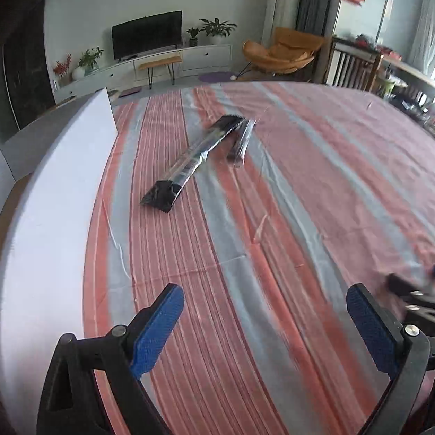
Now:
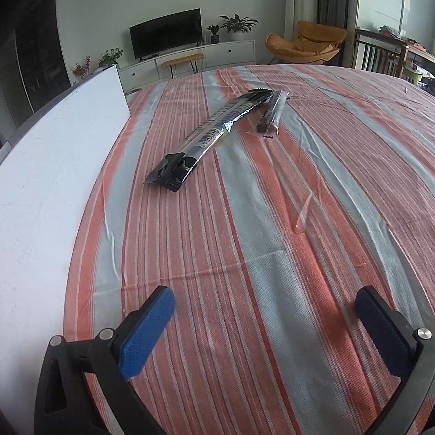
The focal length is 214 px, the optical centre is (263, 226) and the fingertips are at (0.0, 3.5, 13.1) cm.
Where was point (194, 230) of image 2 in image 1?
[183, 241]
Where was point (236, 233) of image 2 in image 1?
[212, 243]
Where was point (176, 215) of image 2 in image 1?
[168, 230]
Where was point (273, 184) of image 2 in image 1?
[238, 207]
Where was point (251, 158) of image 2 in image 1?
[222, 185]
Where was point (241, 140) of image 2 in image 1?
[215, 168]
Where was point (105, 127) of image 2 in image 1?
[100, 150]
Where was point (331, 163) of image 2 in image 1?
[284, 188]
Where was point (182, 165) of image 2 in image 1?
[170, 191]
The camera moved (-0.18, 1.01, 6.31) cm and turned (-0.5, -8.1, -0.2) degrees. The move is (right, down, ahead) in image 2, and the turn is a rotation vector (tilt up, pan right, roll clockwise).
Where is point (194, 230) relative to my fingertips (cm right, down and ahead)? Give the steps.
Same point in image 1: (183, 241)
Lens distortion: too large to triangulate
Depth ≈ 13.8 cm
Right of the camera ≈ -4.6 cm
Down from the camera ≈ 0.2 cm
Offset = (right, down, depth) − fingertips = (-4.6, 0.2, 13.8) − (0.0, 3.5, 13.1) = (-4.6, -3.3, 0.7) cm
Between the fingers? no
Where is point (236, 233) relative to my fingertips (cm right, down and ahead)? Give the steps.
Same point in image 1: (212, 243)
Lens distortion: small
Corrected for the turn = (212, 243) rotated by (0.5, 8.1, 0.2) degrees = (243, 241)
Parallax in y = 241 − 233 = 8 px, too small to triangulate
Depth ≈ 13.6 cm
Right of the camera = (x − centre x) × depth / focal length = (236 − 263) × 13.6 / 214 = -1.7 cm
Down from the camera = (y − centre y) × depth / focal length = (233 − 226) × 13.6 / 214 = 0.4 cm
Offset = (right, down, depth) − fingertips = (-1.7, 0.4, 13.6) − (0.0, 3.5, 13.1) = (-1.7, -3.1, 0.5) cm
Between the fingers? no
